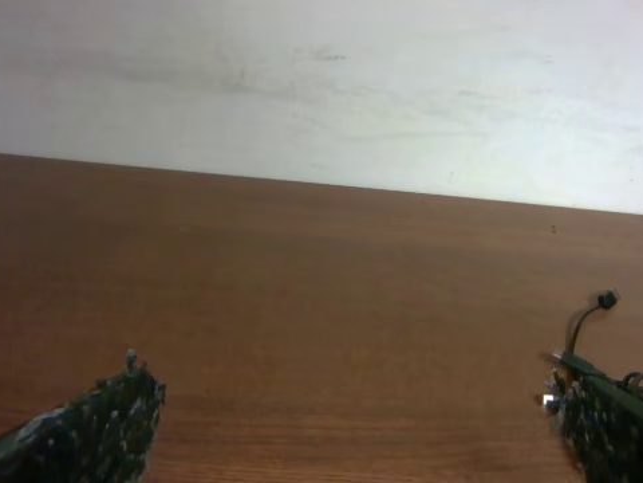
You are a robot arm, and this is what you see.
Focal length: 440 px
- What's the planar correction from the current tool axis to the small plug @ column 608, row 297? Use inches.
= right by 9, then down by 7
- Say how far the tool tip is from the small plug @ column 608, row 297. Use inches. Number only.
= 16
